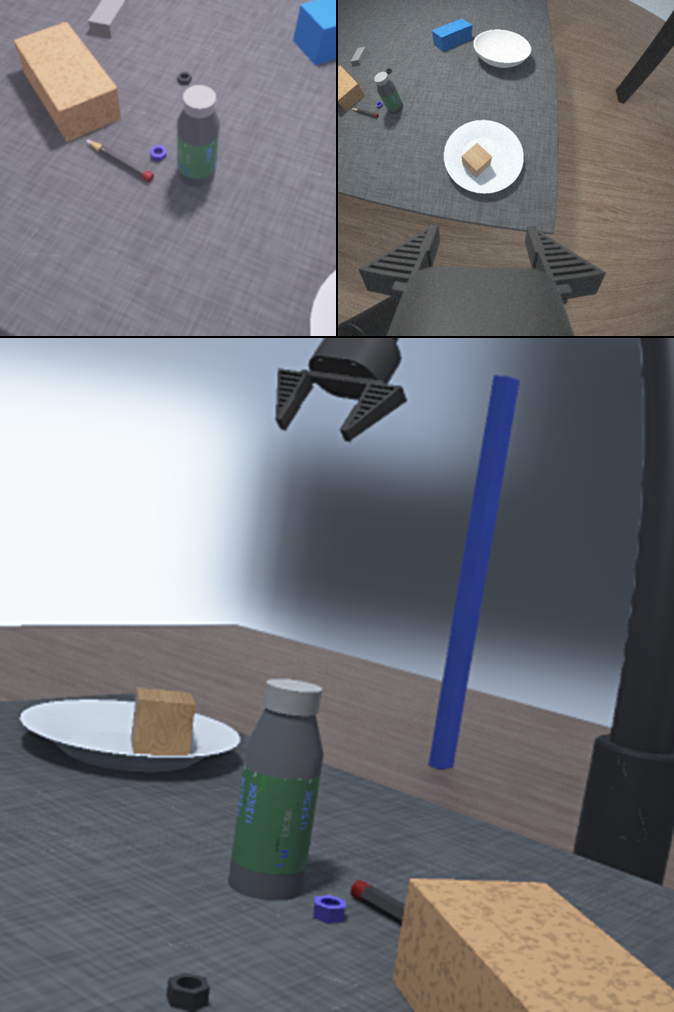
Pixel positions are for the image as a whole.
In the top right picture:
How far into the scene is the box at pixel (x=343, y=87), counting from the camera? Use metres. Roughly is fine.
0.40 metres
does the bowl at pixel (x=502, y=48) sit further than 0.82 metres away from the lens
No
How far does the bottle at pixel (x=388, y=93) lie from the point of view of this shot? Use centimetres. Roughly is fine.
38 centimetres
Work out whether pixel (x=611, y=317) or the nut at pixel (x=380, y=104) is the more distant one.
Pixel (x=611, y=317)
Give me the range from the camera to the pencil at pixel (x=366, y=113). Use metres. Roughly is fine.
0.43 metres
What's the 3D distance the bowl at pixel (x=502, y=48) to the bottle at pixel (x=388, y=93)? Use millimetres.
370 millimetres
